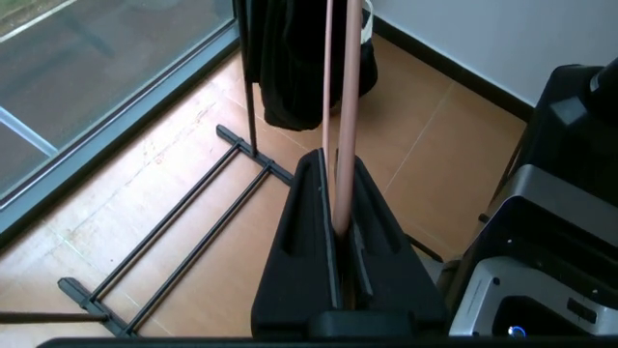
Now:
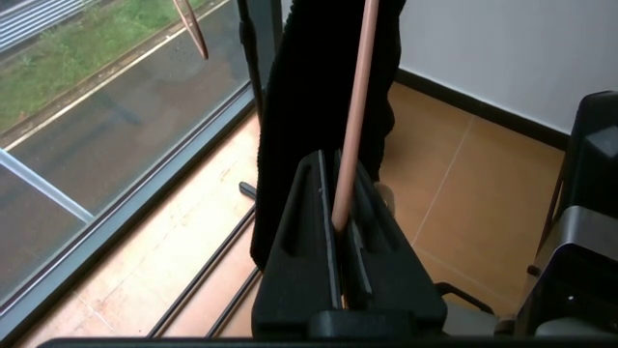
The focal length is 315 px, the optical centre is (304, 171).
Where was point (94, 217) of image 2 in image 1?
[58, 150]
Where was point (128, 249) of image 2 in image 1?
[99, 184]
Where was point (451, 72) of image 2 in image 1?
[439, 33]
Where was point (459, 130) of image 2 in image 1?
[438, 94]
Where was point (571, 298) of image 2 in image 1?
[509, 241]
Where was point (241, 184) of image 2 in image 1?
[219, 126]
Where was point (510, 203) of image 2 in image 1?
[474, 168]
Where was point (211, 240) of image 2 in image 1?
[185, 180]
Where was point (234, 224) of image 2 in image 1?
[208, 167]
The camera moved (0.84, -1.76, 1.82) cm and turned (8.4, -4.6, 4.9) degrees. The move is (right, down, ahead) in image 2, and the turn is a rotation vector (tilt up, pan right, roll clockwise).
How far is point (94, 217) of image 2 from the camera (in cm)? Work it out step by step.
Same point in image 1: (58, 150)
Lens distortion: small
Corrected for the turn = (58, 150) rotated by (-8.4, 4.6, -4.9) degrees = (96, 215)
Disparity in x = 96 − 94 = 2 px, too small to triangulate
Depth by eye ≈ 126.9 cm
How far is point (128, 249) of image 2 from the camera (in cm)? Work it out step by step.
Same point in image 1: (99, 184)
Lens distortion: small
Corrected for the turn = (99, 184) rotated by (-8.4, 4.6, -4.9) degrees = (133, 245)
Disparity in x = 133 − 128 = 5 px, too small to triangulate
Depth by eye ≈ 129.2 cm
